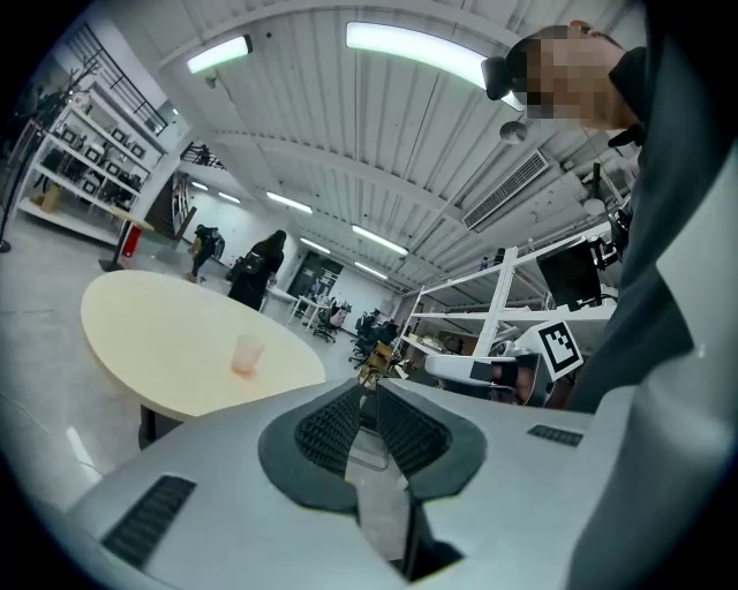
What's the depth to the surface at (427, 183) (meters)?
2.12 meters.
i need the depth for the surface at (362, 157)
(in meters)
2.10 meters.
Depth-wise, which is further back, the surface at (351, 270) or the surface at (309, 379)?
The surface at (351, 270).
Who's farther from the camera here, the surface at (226, 289) or the surface at (277, 165)?
The surface at (226, 289).
How far from the camera would you say the surface at (363, 285) is (meters)?
5.08 meters.
distance from the surface at (362, 157) to the surface at (351, 270) (meters)?
3.24 meters.
